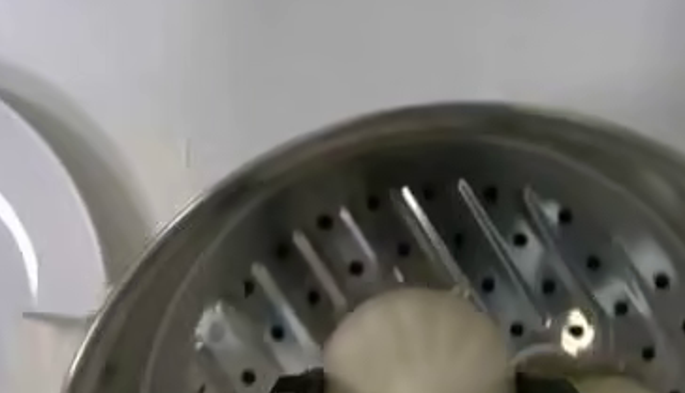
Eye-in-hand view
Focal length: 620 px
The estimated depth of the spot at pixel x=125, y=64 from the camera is 42.5 centimetres.
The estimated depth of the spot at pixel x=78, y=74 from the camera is 42.7 centimetres.
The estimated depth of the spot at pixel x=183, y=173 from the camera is 42.4 centimetres.
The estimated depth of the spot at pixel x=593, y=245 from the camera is 26.9 centimetres.
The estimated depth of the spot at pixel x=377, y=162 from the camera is 27.2 centimetres.
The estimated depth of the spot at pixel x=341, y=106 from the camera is 41.9 centimetres.
